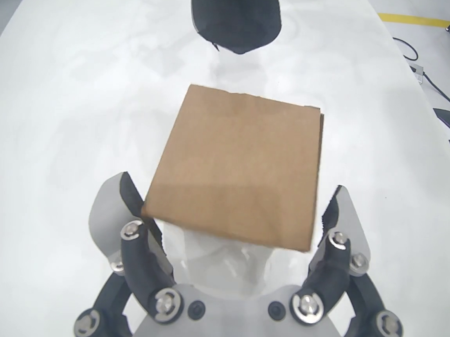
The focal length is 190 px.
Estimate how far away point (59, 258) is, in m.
0.147
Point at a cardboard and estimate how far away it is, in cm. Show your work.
Pixel: (237, 173)
Endpoints: (163, 152), (317, 182)
Span in pixels = √((317 − 163)² + (182 − 152)²) = 157 px
True span ≈ 7.8 cm
Depth = focal length × true span / span in pixels = 190 × 7.8 / 157 = 9.4 cm
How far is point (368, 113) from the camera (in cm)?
22.0
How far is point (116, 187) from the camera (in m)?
0.086
